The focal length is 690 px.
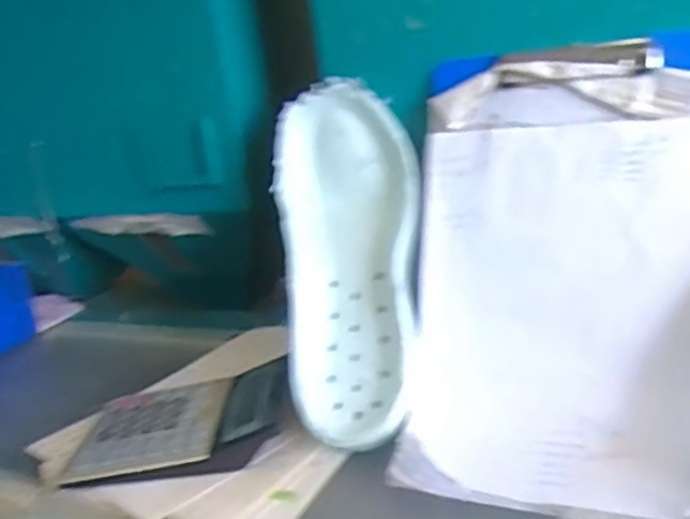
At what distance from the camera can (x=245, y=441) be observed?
52.0 cm

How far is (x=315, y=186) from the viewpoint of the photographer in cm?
63.0

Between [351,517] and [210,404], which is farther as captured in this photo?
[210,404]

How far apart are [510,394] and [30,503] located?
0.390m

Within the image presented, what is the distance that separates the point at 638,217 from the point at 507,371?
0.147 meters

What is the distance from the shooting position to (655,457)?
45.6 centimetres

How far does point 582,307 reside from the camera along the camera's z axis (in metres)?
0.507

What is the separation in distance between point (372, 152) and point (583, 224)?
0.670 ft

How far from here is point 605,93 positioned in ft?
1.736

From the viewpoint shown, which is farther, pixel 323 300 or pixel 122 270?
pixel 122 270

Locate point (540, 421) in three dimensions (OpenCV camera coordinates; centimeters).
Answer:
(14.3, 11.9, 50.1)

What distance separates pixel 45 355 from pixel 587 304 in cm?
70.4

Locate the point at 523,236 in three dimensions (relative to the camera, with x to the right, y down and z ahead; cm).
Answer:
(13.8, -1.8, 52.9)

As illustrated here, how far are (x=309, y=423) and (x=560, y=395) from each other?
0.630 feet

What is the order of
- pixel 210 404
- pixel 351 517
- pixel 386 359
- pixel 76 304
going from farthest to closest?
1. pixel 76 304
2. pixel 210 404
3. pixel 386 359
4. pixel 351 517

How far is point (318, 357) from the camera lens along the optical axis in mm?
570

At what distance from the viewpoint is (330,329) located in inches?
22.75

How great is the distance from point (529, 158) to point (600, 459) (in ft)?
0.745

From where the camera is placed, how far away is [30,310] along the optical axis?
3.403 ft

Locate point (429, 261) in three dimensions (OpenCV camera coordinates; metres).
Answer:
(0.069, 0.001, 0.560)

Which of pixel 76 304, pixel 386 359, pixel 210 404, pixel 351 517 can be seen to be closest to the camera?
pixel 351 517

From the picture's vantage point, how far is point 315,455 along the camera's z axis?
55.5cm
